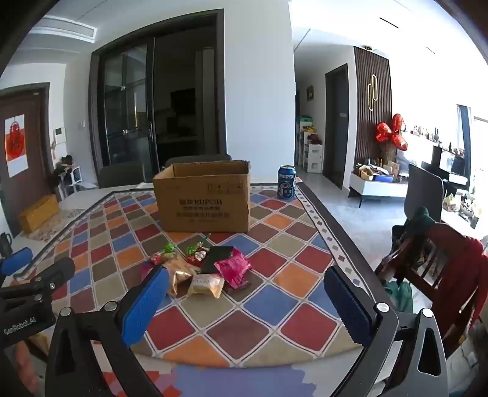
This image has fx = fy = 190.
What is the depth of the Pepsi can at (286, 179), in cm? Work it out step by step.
Physical size ~ 11.3 cm
Opposite edges: (286, 198), (287, 165)
Apparent size = sqrt((287 - 286)**2 + (198 - 165)**2) = 33 px
Depth = focal length * physical size / apparent size = 190 * 11.3 / 33 = 65.1 cm
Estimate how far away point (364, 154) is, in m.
2.218
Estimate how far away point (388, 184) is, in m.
1.986
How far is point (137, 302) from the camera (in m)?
0.067
